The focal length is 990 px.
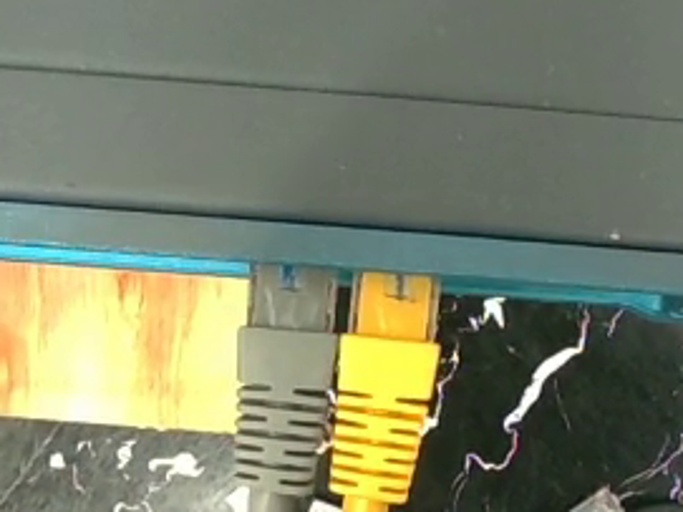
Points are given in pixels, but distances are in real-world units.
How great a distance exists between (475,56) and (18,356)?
1.134 ft

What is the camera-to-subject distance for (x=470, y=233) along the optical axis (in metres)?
0.12

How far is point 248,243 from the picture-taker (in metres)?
0.12

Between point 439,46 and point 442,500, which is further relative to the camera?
point 442,500

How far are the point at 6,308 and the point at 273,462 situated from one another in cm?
32.6

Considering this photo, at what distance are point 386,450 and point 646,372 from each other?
0.34 metres

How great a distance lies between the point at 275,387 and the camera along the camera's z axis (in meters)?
0.13

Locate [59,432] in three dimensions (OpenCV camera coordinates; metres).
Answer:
(-0.125, 0.078, 0.435)

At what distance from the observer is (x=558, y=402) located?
44.3 centimetres

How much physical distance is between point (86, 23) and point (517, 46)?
5.2 cm

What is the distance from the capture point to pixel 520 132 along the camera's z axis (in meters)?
0.12

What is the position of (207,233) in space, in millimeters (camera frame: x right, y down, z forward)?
(-16, -2, 123)

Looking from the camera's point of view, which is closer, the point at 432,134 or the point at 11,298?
the point at 432,134

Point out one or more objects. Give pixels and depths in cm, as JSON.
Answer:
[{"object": "yellow plug", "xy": [384, 394], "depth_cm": 13.0}, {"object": "grey plug", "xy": [281, 407], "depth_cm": 13.1}]

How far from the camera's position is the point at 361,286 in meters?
0.13

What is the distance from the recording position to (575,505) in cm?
43.0

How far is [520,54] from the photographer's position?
0.408 feet
